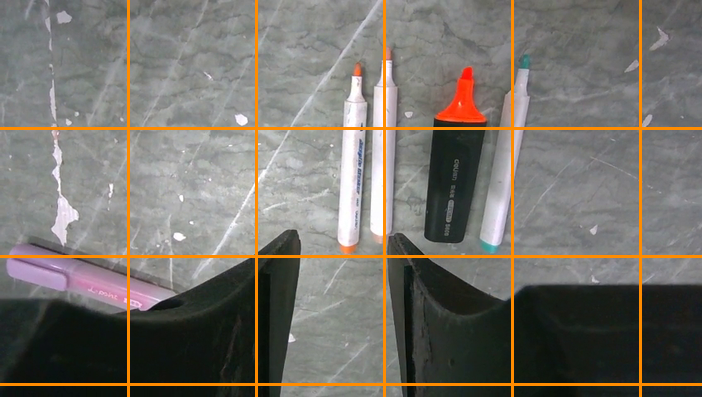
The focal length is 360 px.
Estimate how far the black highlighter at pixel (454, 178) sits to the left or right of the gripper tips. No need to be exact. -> 2 in to the right.
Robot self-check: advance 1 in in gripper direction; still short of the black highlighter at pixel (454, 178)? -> Yes.
